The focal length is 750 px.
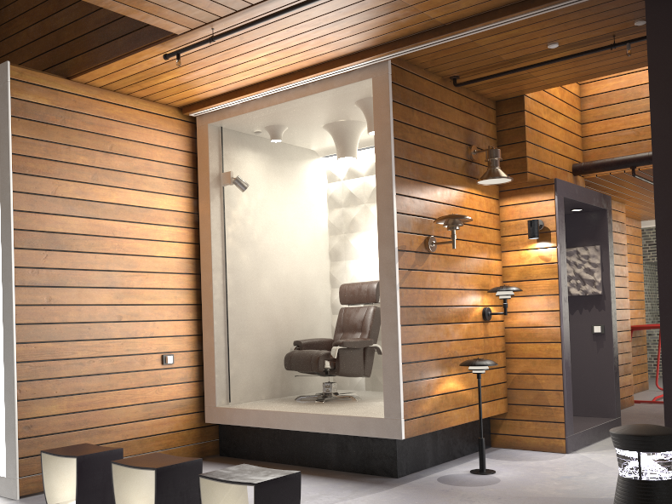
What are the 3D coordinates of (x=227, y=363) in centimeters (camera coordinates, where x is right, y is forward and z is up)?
(-94, 651, -97)

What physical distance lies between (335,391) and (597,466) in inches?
89.5

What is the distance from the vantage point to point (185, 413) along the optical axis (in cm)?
632

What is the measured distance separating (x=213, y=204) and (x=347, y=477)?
2.59 m

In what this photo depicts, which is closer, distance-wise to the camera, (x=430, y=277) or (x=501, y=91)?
(x=430, y=277)

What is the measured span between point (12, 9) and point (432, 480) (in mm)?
5034

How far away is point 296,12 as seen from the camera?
471cm

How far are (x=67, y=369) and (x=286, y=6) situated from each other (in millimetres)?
3001

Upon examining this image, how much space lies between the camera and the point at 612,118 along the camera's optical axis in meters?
7.66

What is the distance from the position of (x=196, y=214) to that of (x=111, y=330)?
1.36 metres

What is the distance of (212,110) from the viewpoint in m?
6.45

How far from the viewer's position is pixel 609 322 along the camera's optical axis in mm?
7410

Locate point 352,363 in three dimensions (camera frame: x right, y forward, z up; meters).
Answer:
(0.14, 6.54, -0.97)

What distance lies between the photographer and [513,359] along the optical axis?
6.61 meters

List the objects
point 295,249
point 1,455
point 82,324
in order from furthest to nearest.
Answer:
point 295,249
point 82,324
point 1,455

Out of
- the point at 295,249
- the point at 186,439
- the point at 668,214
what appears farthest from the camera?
the point at 295,249

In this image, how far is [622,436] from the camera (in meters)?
3.09

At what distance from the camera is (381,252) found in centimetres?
543

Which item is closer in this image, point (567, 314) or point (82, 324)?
point (82, 324)

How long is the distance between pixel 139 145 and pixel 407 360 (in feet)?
9.24

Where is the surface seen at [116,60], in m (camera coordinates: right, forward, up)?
(-1.56, 5.39, 1.36)

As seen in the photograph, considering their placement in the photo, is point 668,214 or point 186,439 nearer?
point 668,214

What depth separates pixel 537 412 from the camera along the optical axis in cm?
645
